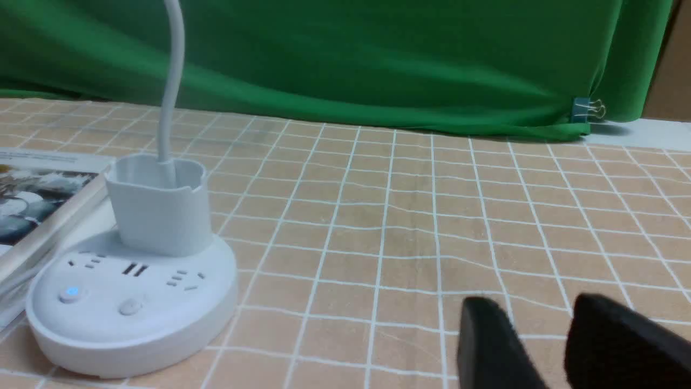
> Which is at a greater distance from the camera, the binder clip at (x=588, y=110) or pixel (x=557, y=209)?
The binder clip at (x=588, y=110).
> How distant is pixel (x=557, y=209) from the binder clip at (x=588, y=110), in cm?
22.2 centimeters.
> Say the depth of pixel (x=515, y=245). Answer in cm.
43.3 centimeters.
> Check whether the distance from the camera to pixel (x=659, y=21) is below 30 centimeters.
No.
